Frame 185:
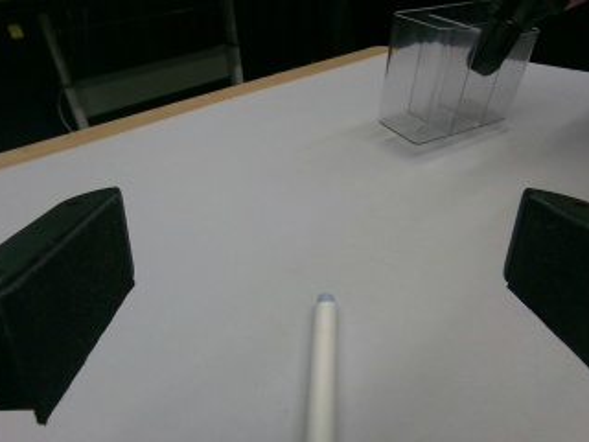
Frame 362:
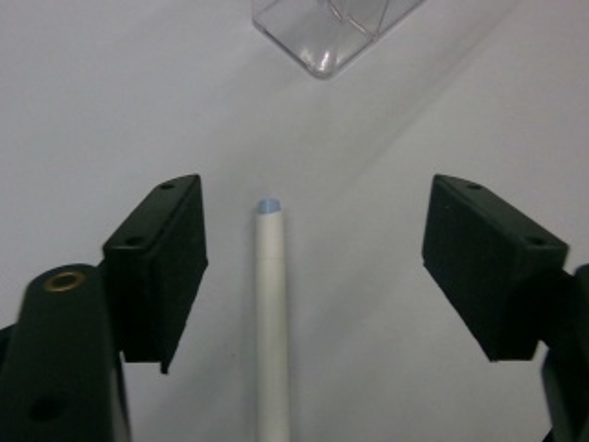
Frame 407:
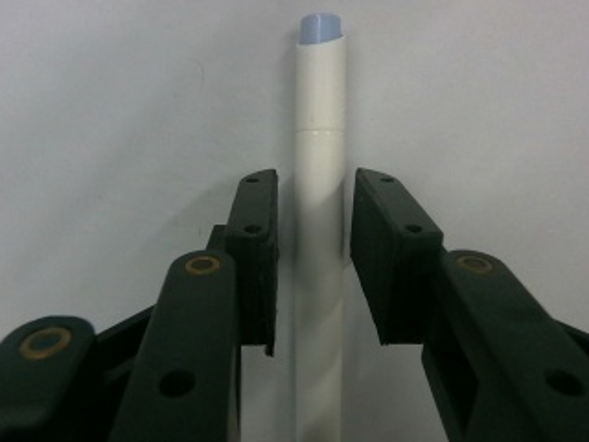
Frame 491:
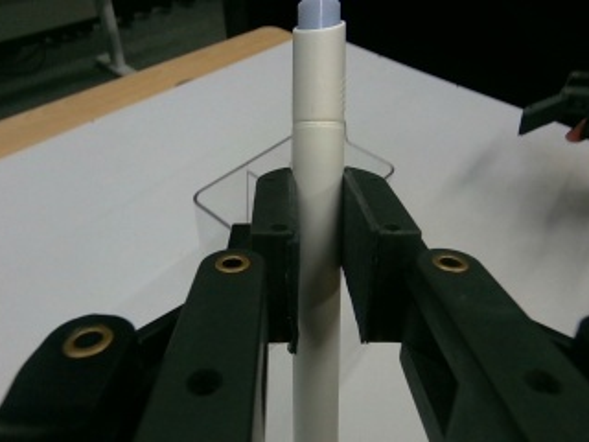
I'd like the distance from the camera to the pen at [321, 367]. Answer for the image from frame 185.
Approximately 19.2 centimetres
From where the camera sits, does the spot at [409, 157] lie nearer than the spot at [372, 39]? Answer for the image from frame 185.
Yes
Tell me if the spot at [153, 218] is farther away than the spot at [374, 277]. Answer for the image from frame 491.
Yes
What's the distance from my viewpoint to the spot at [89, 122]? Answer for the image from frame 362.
Approximately 19.9 centimetres
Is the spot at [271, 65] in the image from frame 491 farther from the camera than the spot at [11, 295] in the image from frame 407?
Yes
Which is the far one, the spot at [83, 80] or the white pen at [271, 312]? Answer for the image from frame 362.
The spot at [83, 80]
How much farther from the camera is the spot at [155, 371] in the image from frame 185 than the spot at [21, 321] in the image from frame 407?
9.4 centimetres
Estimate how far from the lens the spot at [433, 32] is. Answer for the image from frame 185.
Approximately 33.3 centimetres
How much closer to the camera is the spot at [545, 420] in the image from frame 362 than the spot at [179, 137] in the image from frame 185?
28.1 centimetres
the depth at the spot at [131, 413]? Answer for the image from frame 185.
Approximately 18.8 centimetres
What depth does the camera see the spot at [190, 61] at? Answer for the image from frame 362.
Approximately 21.4 centimetres
